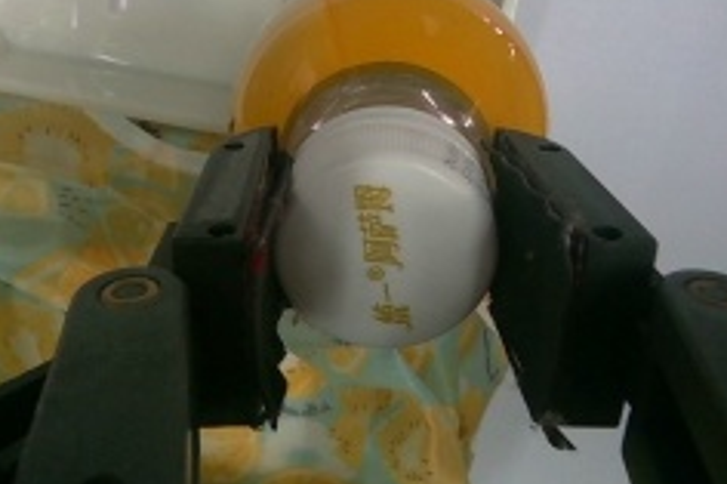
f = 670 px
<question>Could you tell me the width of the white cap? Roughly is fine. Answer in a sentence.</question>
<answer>It's about 3 centimeters across.</answer>
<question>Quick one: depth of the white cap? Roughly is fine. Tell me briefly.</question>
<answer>Roughly 9 centimeters.</answer>
